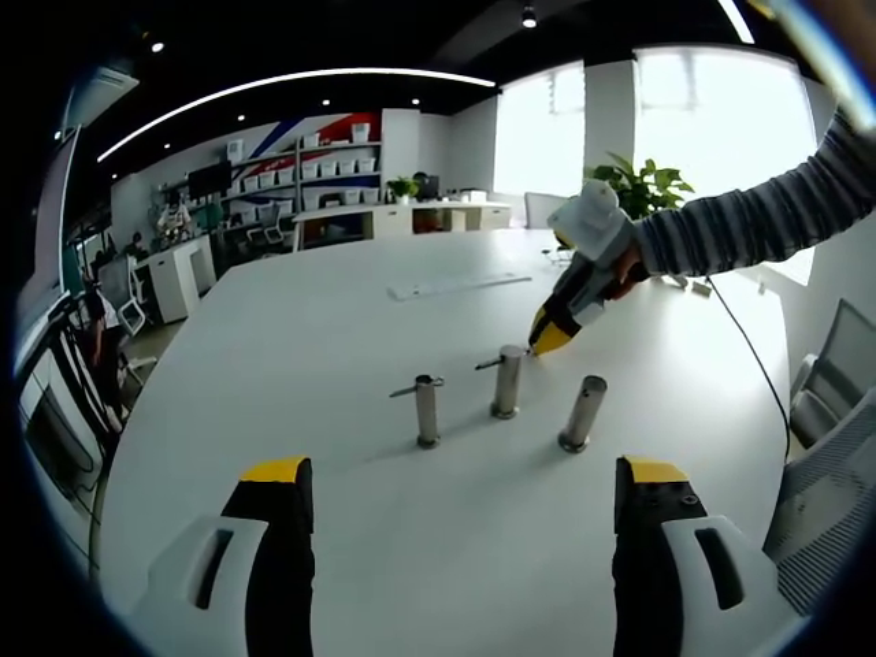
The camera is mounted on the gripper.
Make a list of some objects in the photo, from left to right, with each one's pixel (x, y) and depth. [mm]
1. white storage bin: [266, 179], 3569 mm
2. white storage bin: [285, 175], 3701 mm
3. white storage bin: [308, 170], 3813 mm
4. white storage bin: [351, 196], 4331 mm
5. white storage bin: [360, 132], 3932 mm
6. white storage bin: [366, 164], 4221 mm
7. white storage bin: [370, 196], 4462 mm
8. white cabinet: [392, 221], 2679 mm
9. green potted plant: [403, 189], 2963 mm
10. green potted plant: [649, 190], 622 mm

